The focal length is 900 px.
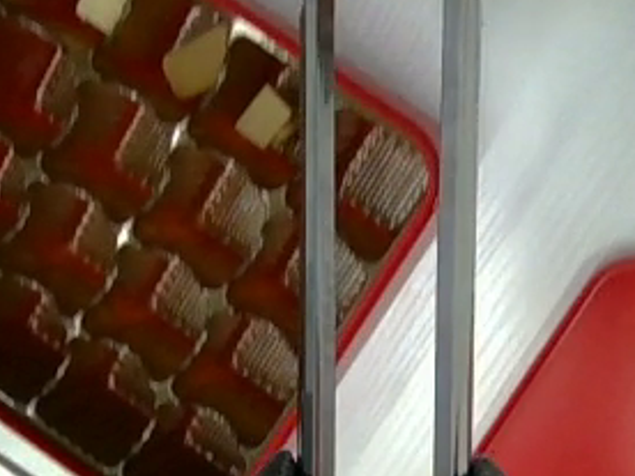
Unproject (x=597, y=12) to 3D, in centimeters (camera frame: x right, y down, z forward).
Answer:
(10.1, -8.1, 32.9)

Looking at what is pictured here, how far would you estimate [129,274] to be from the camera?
0.359m

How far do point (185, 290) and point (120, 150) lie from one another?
0.058 m

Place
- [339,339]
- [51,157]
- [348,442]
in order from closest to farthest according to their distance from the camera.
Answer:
[339,339] < [51,157] < [348,442]

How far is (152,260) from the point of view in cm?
35.5

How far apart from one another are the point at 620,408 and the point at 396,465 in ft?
0.312

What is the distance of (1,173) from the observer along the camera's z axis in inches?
14.46

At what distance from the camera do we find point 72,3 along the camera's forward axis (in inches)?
14.55

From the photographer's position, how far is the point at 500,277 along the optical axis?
0.349 m

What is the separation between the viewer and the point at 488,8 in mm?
341

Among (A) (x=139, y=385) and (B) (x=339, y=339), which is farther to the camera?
(A) (x=139, y=385)

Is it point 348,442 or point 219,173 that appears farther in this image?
point 348,442

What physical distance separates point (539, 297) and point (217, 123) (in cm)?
13.8

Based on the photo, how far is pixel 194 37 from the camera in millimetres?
356

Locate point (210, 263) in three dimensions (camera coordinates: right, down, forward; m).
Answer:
(-0.040, 0.011, 0.352)

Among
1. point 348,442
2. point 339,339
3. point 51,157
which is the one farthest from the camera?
point 348,442

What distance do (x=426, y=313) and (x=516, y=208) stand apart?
0.055 m

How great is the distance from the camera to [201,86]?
35.7cm

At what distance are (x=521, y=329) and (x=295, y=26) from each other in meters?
0.146

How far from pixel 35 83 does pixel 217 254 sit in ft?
0.300

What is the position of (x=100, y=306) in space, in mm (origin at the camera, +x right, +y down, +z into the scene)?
(-83, 28, 357)

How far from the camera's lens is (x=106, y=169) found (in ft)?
1.157

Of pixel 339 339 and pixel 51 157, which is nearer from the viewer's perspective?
pixel 339 339
